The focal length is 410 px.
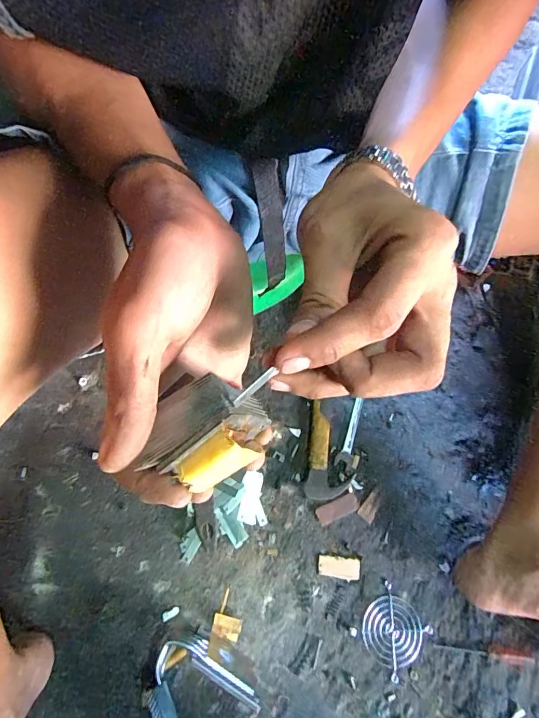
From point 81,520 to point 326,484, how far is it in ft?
1.062

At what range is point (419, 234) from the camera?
18.2 centimetres

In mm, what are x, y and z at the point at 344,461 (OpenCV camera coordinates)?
(101, 142, 589)

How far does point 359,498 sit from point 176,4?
556 mm

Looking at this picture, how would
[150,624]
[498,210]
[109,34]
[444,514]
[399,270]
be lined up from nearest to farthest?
[399,270]
[109,34]
[498,210]
[150,624]
[444,514]

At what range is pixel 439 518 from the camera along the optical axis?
0.587 m

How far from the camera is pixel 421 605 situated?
0.545 meters

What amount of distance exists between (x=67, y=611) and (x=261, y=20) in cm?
61.0

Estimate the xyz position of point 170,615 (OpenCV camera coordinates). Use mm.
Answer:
(-122, 308, 501)

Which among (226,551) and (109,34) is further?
(226,551)

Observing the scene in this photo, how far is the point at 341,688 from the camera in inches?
20.05

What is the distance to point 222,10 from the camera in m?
0.203

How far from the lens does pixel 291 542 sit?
1.792 feet

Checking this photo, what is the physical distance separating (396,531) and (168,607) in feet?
1.008

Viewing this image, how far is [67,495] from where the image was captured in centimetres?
52.9

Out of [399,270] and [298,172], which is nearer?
[399,270]

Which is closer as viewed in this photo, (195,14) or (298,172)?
(195,14)

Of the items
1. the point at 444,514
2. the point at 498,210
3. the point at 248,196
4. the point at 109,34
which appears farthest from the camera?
the point at 444,514

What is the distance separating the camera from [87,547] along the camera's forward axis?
0.515m

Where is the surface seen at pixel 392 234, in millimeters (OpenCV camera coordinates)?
(56, -58, 191)

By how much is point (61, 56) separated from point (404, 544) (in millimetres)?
624

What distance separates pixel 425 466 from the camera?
0.604m

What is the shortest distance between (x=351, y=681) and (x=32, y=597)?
1.291ft
